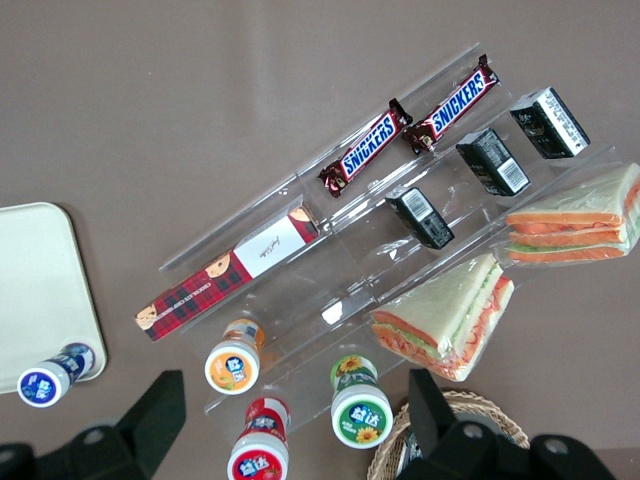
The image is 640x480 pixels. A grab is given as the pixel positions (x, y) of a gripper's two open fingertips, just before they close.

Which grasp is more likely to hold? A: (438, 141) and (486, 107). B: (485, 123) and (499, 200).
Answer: B

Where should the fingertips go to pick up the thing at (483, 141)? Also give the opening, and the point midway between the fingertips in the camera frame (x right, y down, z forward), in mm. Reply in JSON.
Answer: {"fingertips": [[488, 122], [496, 200]], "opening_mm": 90, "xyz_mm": [194, -90, 441]}

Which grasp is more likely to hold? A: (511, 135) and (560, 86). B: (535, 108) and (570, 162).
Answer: A

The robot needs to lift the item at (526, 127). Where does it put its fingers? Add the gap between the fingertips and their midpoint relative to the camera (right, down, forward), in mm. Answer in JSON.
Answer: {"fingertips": [[518, 141], [573, 109]], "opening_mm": 70, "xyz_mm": [246, -128, 425]}

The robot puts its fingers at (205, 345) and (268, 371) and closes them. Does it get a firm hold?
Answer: Yes

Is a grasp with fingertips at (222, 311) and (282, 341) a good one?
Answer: No

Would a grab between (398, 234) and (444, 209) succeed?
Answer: Yes

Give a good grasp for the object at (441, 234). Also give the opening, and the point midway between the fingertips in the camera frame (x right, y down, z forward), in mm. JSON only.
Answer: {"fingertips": [[398, 231], [437, 201]], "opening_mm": 55, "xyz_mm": [107, -27, 441]}

